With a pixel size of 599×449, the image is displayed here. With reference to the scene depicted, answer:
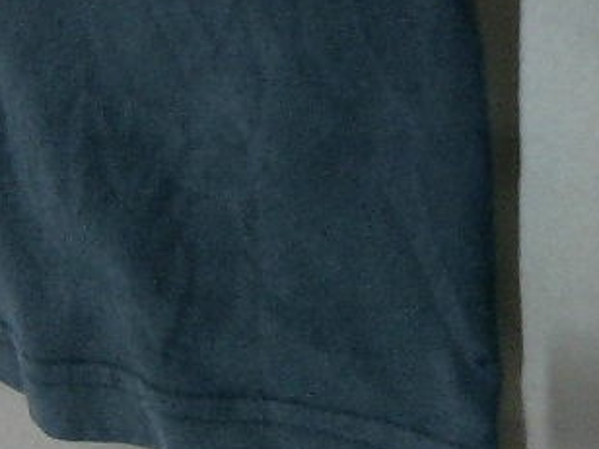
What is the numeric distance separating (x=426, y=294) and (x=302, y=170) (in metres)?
0.035

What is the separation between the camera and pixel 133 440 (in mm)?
230

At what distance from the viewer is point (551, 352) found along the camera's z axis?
0.536 feet

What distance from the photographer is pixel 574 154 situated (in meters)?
0.150

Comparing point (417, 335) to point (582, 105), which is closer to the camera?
point (582, 105)

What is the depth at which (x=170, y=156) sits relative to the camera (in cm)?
20.3

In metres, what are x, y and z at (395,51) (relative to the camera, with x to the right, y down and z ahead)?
(0.018, -0.032, 0.163)

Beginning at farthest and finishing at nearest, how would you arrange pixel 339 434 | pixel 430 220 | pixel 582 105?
pixel 339 434
pixel 430 220
pixel 582 105

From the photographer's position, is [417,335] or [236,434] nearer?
[417,335]

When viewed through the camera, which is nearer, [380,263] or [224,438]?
[380,263]

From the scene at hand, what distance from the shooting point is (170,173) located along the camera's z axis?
20.4 centimetres

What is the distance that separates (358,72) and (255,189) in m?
0.037

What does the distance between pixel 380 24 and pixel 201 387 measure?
0.310 feet

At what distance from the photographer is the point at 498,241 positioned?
0.538 feet

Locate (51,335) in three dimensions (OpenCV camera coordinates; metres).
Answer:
(-0.059, 0.026, 0.229)

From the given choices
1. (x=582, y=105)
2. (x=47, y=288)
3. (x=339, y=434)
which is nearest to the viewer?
(x=582, y=105)

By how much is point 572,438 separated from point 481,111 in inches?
2.48

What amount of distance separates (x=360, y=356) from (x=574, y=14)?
0.270 ft

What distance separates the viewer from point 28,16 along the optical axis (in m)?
0.211

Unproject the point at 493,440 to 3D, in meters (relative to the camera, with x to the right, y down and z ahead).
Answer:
(0.037, 0.041, 0.171)

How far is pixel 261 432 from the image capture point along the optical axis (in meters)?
0.205

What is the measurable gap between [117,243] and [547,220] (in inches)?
4.00

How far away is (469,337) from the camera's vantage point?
169 millimetres
